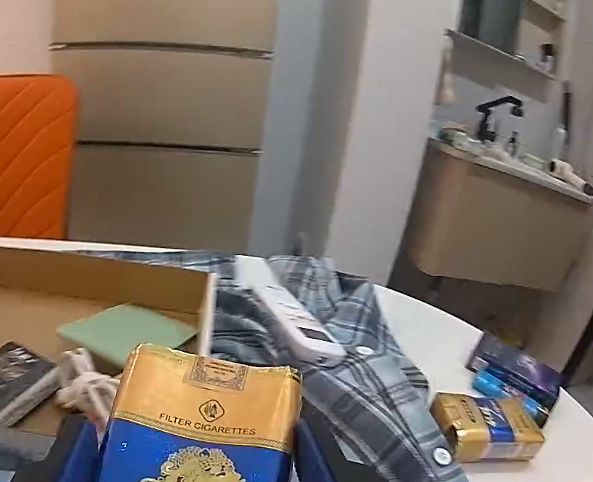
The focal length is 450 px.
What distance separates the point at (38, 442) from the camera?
6.7 inches
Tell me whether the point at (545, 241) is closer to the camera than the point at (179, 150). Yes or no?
No
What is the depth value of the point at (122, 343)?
10.6 inches
